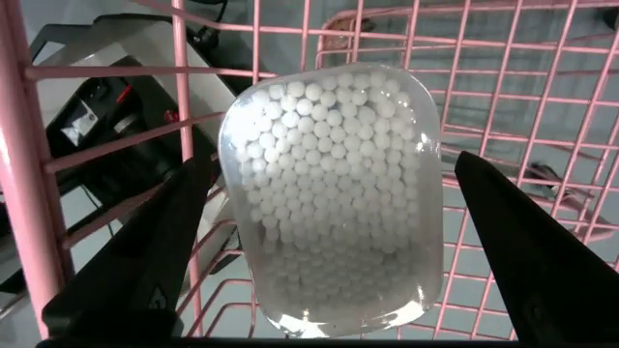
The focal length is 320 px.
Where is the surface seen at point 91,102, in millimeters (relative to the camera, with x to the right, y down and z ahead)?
(-509, -170, 739)

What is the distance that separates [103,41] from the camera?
0.60 metres

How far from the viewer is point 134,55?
0.60 metres

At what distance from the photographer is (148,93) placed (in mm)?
708

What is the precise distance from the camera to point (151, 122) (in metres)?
0.72

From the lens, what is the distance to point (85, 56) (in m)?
0.62

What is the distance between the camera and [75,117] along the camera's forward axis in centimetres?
75.7

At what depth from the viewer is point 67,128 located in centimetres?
76.8

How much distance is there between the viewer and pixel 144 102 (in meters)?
0.72

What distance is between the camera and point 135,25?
0.58 metres
